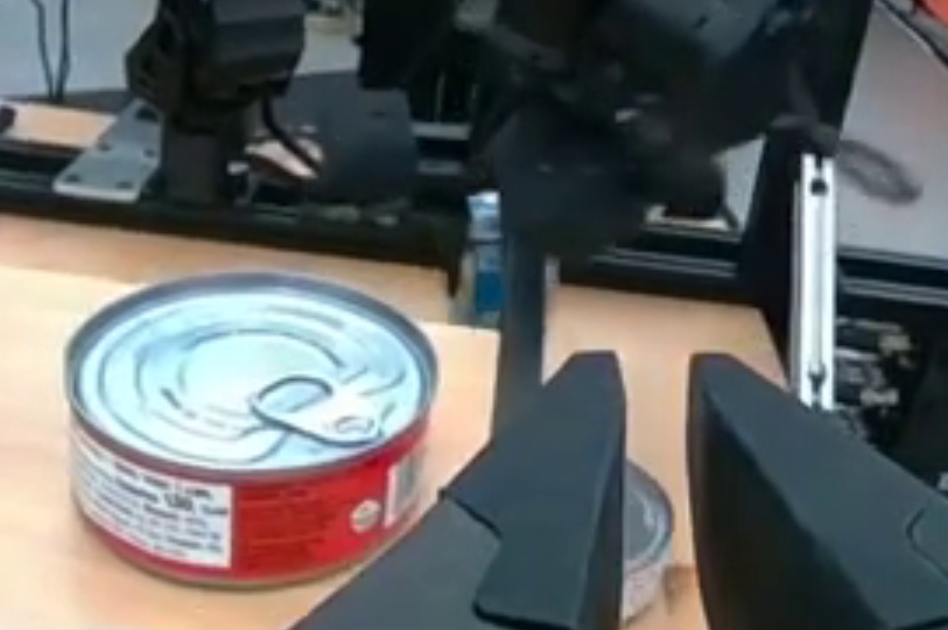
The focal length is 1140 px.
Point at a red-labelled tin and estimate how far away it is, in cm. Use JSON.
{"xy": [246, 379], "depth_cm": 27.2}
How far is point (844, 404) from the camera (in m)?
0.793
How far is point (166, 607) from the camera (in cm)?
24.9
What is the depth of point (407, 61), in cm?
109.3
